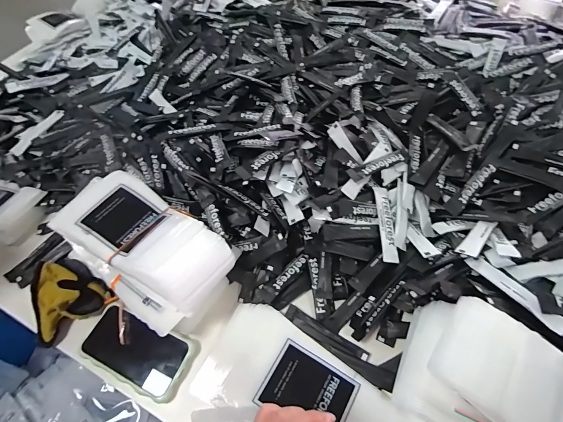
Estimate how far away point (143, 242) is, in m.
0.41
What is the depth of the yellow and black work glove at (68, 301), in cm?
45.8
